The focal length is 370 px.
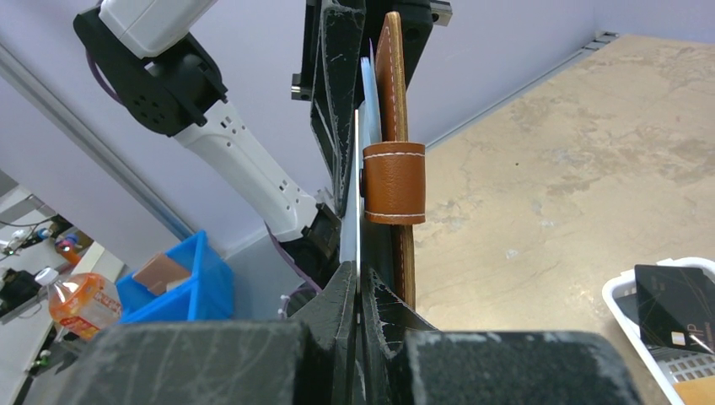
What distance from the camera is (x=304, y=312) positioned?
3.52 inches

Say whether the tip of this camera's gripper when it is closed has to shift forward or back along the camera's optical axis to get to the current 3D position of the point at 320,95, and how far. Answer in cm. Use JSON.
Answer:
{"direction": "forward", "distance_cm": 8.7}

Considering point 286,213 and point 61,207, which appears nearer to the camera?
point 286,213

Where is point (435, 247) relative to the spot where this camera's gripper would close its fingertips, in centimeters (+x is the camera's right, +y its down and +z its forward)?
(11.4, 3.7, 43.2)

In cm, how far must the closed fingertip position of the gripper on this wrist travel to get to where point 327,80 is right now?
11.4

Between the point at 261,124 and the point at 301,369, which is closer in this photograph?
the point at 301,369

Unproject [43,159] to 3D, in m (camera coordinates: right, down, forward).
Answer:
(-0.619, -0.094, 0.698)

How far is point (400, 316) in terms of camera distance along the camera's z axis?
0.282ft

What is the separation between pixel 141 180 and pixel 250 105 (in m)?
0.25

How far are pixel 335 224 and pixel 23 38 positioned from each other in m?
0.56

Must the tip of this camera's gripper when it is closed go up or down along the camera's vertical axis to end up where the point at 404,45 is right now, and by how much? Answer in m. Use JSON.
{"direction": "up", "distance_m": 0.114}

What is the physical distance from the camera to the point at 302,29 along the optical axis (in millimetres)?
670

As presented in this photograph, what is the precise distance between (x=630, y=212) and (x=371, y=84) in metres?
0.48

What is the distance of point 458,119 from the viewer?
0.87 m

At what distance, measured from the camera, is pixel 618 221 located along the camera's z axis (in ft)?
1.55

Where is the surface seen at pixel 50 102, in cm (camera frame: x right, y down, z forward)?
(-51.7, -17.3, 59.5)

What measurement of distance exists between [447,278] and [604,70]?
0.55 meters

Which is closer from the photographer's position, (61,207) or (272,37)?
(272,37)

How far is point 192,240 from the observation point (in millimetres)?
704

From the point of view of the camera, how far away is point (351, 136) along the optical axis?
212mm

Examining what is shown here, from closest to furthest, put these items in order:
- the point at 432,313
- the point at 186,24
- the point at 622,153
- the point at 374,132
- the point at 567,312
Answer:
1. the point at 374,132
2. the point at 186,24
3. the point at 567,312
4. the point at 432,313
5. the point at 622,153

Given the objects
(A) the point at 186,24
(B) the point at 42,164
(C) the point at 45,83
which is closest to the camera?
(A) the point at 186,24

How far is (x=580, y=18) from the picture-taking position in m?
0.83

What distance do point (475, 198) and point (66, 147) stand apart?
2.399 ft

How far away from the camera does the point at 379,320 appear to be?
0.08 meters

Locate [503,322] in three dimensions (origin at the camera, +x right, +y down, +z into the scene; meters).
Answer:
(0.170, 0.140, 0.445)

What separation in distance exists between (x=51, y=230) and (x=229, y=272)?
93.9 centimetres
